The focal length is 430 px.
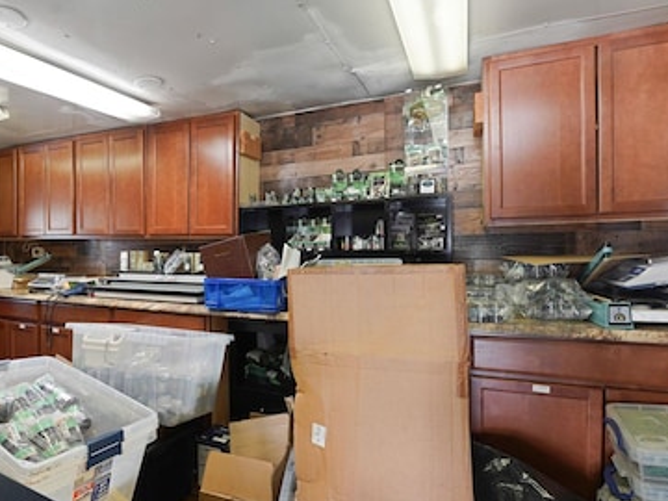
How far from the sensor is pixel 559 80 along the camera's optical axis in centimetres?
236

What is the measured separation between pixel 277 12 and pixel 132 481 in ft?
6.35

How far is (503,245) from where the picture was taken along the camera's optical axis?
2820mm

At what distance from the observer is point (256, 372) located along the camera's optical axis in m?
2.65

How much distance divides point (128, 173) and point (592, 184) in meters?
3.12

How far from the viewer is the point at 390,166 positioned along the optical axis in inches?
114

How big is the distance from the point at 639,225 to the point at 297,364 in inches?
83.9

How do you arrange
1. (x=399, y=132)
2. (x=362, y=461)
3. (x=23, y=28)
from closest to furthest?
(x=362, y=461) < (x=23, y=28) < (x=399, y=132)

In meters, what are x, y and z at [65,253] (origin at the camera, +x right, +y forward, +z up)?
(-2.75, 3.96, -0.03)

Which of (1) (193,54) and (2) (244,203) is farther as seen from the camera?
(2) (244,203)

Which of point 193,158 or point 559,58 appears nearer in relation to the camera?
point 559,58

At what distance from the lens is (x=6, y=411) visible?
3.48 feet

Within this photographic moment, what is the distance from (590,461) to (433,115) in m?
1.92

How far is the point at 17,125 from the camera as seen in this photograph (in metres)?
3.22

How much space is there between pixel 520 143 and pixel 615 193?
0.48 metres

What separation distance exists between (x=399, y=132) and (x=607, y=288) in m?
1.50

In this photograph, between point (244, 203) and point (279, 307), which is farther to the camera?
point (244, 203)

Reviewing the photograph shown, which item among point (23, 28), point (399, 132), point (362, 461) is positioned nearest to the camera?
point (362, 461)

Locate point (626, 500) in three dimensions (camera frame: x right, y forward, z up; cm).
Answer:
(92, 157, -82)

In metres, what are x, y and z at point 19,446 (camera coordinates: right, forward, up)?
(-0.81, 0.96, -0.50)

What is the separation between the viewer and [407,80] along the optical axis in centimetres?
280

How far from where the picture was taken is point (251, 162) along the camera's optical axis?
3213 mm

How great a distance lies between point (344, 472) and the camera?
53.8 inches
